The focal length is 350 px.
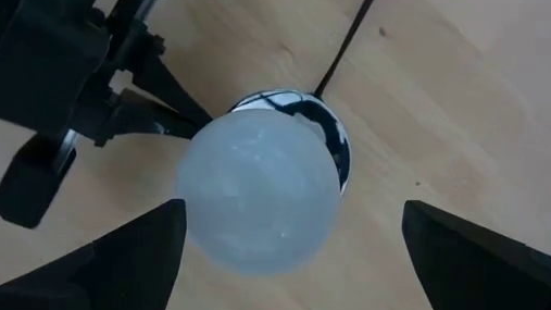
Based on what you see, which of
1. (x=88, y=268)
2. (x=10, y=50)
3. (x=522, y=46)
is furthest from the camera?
(x=522, y=46)

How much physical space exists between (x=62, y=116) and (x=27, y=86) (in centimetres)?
1.7

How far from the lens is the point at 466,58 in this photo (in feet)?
0.820

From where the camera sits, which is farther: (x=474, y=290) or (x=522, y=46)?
(x=522, y=46)

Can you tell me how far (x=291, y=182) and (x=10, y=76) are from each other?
4.39 inches

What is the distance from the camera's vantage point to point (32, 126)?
0.450 ft

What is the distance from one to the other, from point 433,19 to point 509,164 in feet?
0.380

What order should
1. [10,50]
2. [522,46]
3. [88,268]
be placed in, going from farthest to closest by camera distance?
[522,46], [10,50], [88,268]

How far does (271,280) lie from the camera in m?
0.273

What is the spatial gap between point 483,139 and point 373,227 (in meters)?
0.099

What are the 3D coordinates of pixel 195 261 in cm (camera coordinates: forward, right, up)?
(27.7, -6.4, -8.4)

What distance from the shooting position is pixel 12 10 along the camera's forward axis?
120mm

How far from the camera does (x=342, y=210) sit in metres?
0.266

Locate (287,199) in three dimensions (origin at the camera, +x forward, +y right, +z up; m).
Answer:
(0.123, 0.004, -0.016)

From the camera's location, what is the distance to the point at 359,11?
252 millimetres

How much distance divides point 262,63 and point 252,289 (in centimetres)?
17.4

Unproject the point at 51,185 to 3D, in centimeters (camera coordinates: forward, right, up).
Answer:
(18.8, -12.4, -1.7)

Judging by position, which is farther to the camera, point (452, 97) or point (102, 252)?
point (452, 97)

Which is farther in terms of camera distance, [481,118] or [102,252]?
[481,118]

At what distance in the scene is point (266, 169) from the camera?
0.403 feet

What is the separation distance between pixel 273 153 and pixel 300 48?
15.5 centimetres

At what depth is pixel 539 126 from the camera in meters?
0.250

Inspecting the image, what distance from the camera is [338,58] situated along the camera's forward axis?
0.256 m
